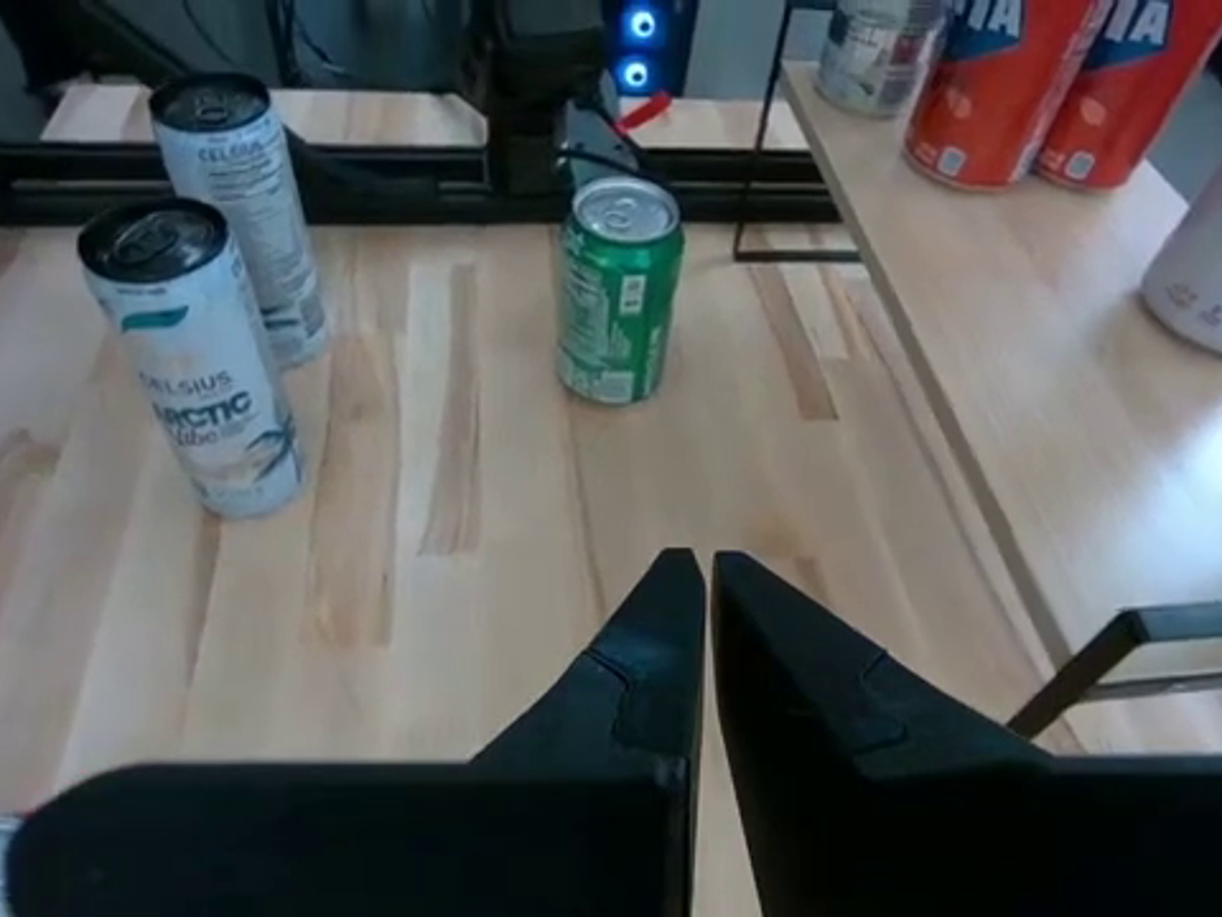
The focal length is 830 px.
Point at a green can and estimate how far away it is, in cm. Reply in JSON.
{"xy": [625, 227], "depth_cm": 41.4}
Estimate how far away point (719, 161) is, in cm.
65.0
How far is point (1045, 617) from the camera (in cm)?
26.7
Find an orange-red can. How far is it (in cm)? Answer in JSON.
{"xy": [1019, 39], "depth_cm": 36.1}
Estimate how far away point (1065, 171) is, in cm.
42.4
